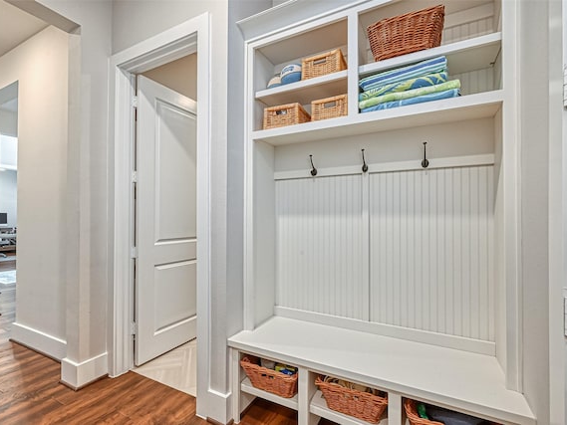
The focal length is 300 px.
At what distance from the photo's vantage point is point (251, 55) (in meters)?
1.72

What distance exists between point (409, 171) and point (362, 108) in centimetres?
42

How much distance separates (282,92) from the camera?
1.66 metres

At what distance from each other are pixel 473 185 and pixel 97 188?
2.22 metres

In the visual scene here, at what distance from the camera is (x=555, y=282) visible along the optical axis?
0.86 meters

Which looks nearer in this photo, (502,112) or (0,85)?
(502,112)

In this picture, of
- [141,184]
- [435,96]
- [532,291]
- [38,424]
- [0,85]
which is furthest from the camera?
[0,85]

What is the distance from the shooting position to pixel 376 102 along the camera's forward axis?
4.56 feet

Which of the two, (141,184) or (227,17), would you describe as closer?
(227,17)

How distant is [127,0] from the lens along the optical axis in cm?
201

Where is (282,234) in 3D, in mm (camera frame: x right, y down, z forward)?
(-4, 142, 1925)

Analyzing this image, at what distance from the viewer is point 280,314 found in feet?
6.29

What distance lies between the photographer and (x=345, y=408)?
134cm

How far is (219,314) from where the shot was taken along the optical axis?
5.27 feet

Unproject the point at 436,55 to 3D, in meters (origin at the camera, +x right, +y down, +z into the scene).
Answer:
(0.67, -0.69, 1.28)

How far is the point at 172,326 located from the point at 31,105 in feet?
7.32

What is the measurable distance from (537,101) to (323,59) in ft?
3.19

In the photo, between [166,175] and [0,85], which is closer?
[166,175]

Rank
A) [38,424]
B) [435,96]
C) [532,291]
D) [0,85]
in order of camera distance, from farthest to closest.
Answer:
[0,85]
[38,424]
[435,96]
[532,291]

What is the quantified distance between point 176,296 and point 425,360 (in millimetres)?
1913

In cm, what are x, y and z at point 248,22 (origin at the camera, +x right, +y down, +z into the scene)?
(-19, -105, 165)

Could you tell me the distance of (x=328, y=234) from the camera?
5.83 ft

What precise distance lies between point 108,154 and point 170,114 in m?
0.62
